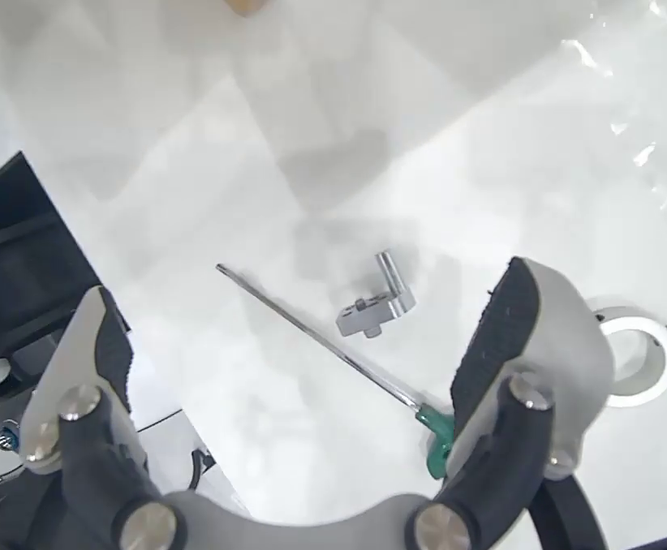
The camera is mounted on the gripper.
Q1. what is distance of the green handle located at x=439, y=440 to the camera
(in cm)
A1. 22.9

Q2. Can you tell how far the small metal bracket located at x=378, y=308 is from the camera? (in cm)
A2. 21.1

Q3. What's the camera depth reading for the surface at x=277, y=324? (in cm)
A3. 24.6

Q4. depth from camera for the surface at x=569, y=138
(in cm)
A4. 19.0

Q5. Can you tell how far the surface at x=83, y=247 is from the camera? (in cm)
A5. 26.3

